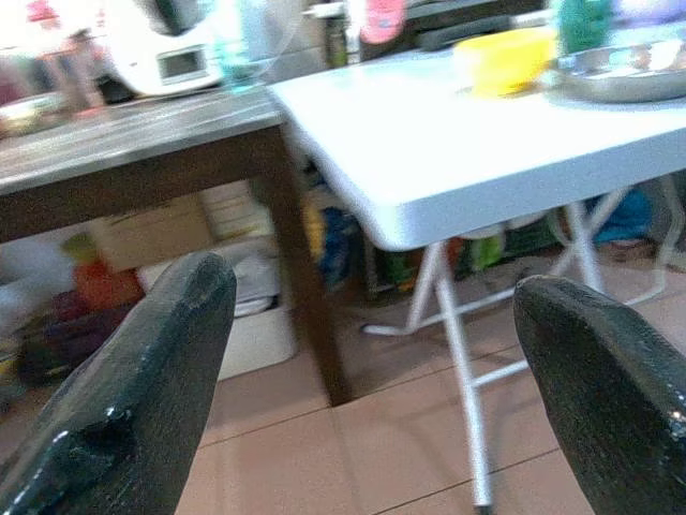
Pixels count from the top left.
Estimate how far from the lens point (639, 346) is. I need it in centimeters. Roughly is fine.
7 cm
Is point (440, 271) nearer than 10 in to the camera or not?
Nope
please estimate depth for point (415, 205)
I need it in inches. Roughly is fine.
12 in
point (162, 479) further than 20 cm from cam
Nope
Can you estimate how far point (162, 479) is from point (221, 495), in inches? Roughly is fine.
39 in
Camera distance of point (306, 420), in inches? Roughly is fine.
40 in
